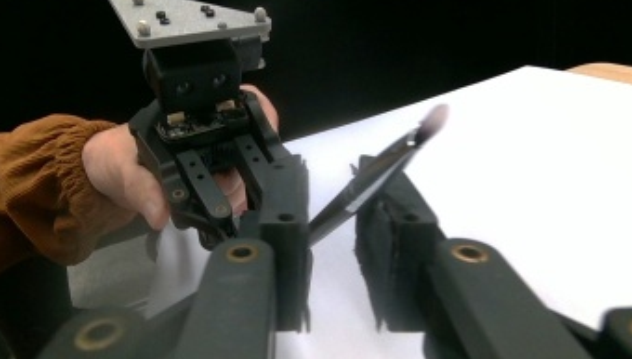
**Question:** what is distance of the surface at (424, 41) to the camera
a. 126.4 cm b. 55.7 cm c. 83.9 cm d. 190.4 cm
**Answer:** c.

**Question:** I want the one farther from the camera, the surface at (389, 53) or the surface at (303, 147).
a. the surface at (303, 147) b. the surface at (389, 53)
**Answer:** b.

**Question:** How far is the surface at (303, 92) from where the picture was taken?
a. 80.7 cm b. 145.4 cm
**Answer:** a.

